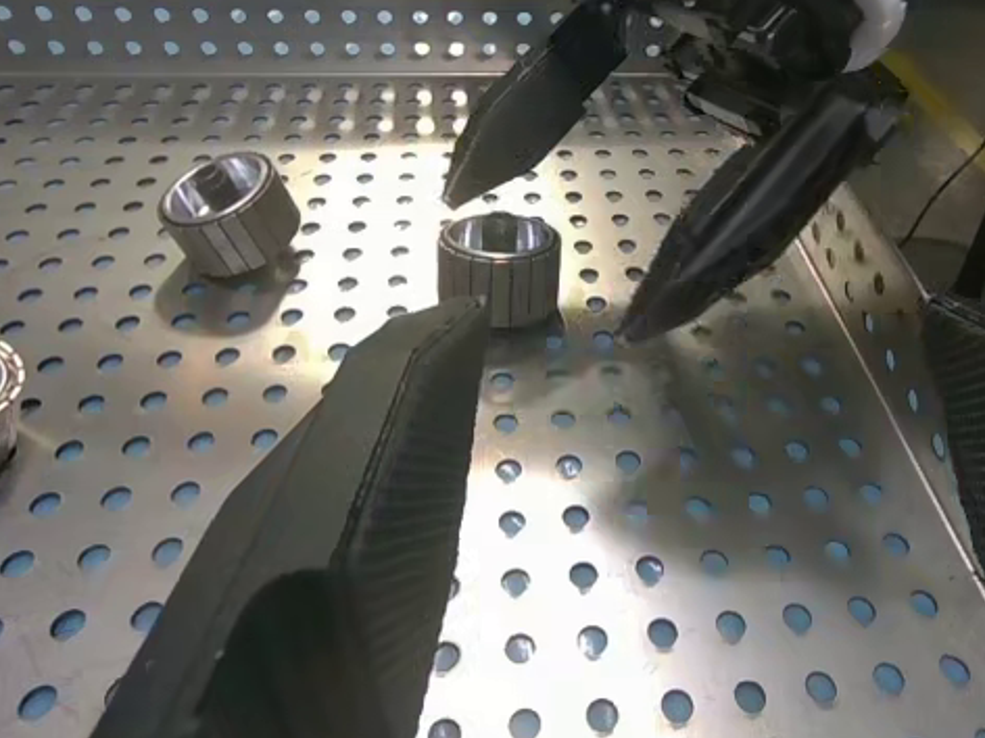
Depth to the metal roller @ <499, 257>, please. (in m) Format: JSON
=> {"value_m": 0.221}
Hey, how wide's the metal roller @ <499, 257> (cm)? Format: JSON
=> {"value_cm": 3.4}
